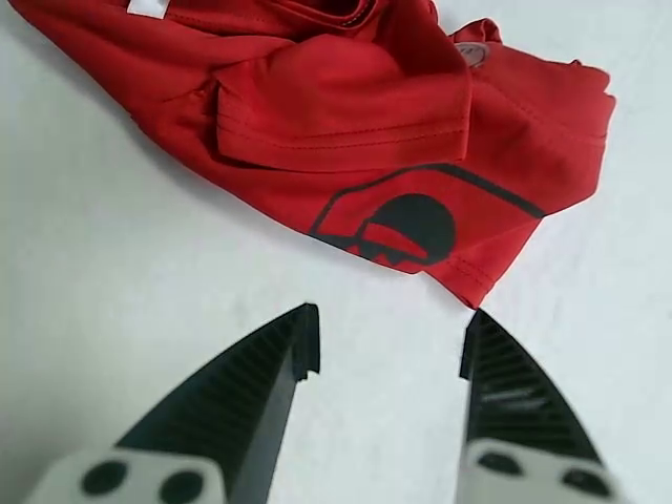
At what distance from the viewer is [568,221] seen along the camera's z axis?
0.819ft

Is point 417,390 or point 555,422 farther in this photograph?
point 417,390

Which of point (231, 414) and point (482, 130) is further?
point (482, 130)

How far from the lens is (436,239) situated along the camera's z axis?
19.9cm

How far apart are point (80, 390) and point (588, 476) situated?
8.35 inches

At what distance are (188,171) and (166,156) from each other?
0.040ft

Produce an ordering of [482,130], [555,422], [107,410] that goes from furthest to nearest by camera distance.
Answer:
[107,410] → [482,130] → [555,422]

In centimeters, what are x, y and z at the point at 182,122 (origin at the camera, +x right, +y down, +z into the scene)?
(-6.5, -5.4, 21.0)

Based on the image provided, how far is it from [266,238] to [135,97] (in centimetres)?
8.6

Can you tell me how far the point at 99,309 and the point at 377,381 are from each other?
135mm

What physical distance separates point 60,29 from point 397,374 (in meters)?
0.219

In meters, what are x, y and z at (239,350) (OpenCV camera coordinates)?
(-0.021, 0.024, 0.112)

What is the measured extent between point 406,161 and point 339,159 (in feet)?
0.088

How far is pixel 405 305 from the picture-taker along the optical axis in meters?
0.236

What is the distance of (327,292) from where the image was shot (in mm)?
232

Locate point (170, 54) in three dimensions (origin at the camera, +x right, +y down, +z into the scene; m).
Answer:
(-0.069, -0.083, 0.208)

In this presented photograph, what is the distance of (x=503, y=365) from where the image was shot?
0.106 m

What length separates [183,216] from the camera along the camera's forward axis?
0.742 ft

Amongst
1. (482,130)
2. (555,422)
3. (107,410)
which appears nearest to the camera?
(555,422)

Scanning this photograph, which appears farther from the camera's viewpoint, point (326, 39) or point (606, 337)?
point (606, 337)

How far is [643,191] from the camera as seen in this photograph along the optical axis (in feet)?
0.839

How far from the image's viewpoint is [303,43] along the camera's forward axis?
0.672 feet

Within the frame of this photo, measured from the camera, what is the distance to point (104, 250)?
22.1cm
